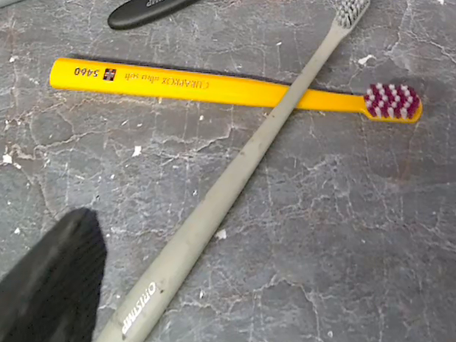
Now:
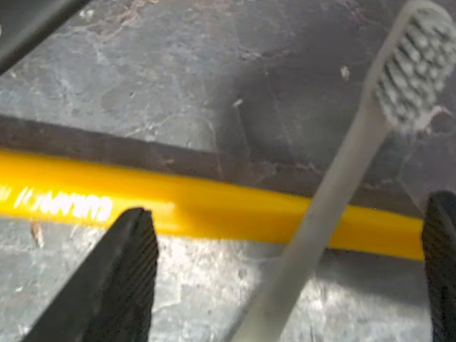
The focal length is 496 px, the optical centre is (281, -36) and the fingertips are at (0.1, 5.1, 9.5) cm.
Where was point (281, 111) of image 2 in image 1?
[299, 49]
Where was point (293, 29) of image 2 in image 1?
[310, 16]
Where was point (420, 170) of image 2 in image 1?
[358, 82]
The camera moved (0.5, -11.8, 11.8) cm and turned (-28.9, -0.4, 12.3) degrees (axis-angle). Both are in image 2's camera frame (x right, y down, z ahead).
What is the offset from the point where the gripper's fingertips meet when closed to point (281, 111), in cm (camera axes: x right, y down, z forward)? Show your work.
In image 1: (299, 49)
Lens distortion: small
Without the rotation = (299, 49) rotated by (28.9, 0.4, -12.3) degrees = (294, -213)
Parallax in y = -213 - 111 = -324 px
Pixels from centre = -213 - (-36) = -177 px
Depth = (focal length * move down - pixels from centre * move ahead) / parallax = (496 * (-11.8) - (-177) * 11.8) / (-324) = (-5852.8 - (-2088.6)) / (-324) = -3764.2 / (-324) = 11.6 cm
Right of the camera ≈ 0.0 cm
Down from the camera ≈ 3.2 cm
From the fingertips = (right, down, depth) - fingertips = (0.0, 3.2, 11.6) - (0.1, 5.1, 9.5) = (-0.1, -1.9, 2.1) cm
Between the fingers? no
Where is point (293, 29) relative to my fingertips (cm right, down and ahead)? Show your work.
In image 1: (310, 16)
Lens distortion: small
Without the rotation = (310, 16) rotated by (28.9, 0.4, -12.3) degrees = (299, -252)
Parallax in y = -252 - 29 = -281 px
Pixels from centre = -252 - (-36) = -216 px
Depth = (focal length * move down - pixels from centre * move ahead) / parallax = (496 * (-11.8) - (-216) * 11.8) / (-281) = (-5852.8 - (-2548.8)) / (-281) = -3304 / (-281) = 11.8 cm
Right of the camera = (x - centre x) * depth / focal length = (293 - 281) * 11.8 / 496 = 0.3 cm
Down from the camera = (y - centre y) * depth / focal length = (29 - (-36)) * 11.8 / 496 = 1.5 cm
From the fingertips = (right, down, depth) - fingertips = (0.3, 1.5, 11.8) - (0.1, 5.1, 9.5) = (0.2, -3.6, 2.3) cm
Between the fingers? no
